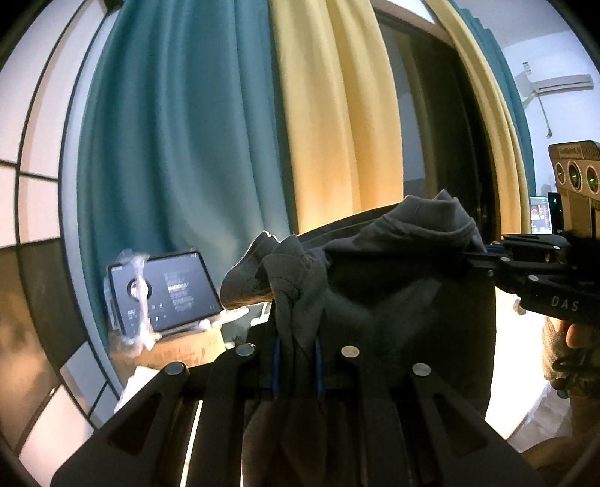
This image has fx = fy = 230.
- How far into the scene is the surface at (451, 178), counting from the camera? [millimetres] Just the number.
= 1030
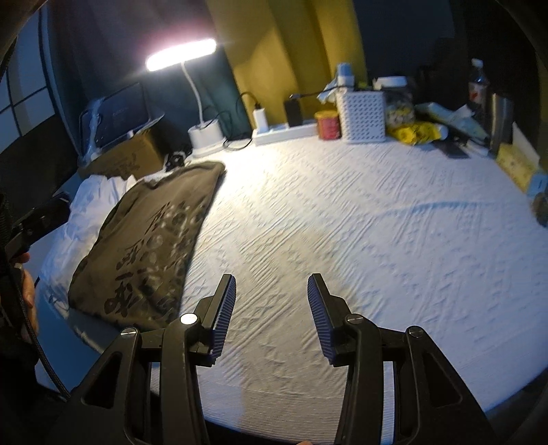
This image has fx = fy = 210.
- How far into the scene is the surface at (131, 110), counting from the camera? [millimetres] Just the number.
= 420
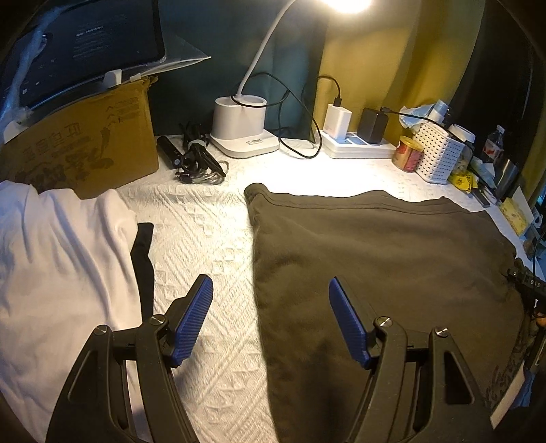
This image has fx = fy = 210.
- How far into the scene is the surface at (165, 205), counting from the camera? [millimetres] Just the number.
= 204
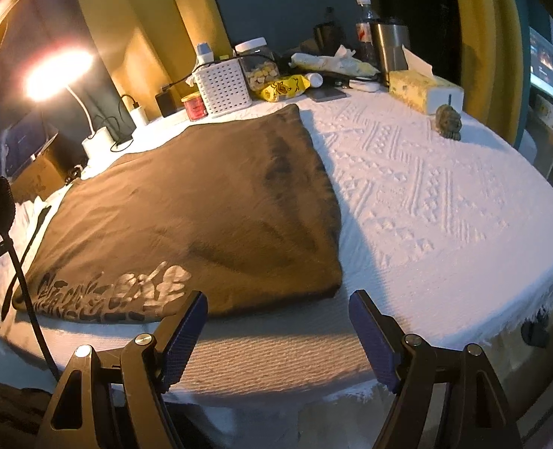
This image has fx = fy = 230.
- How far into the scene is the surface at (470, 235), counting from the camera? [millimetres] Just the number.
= 135
